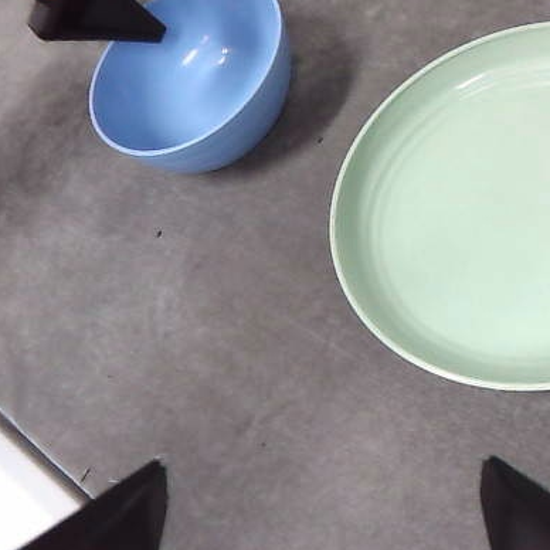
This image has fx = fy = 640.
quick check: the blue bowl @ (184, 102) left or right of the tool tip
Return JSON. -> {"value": "left"}
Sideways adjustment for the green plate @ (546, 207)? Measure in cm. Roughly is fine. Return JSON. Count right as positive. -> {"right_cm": 11}
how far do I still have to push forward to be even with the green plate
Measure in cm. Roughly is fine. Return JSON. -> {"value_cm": 22}
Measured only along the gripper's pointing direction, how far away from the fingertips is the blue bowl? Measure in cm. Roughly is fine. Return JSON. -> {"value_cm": 37}
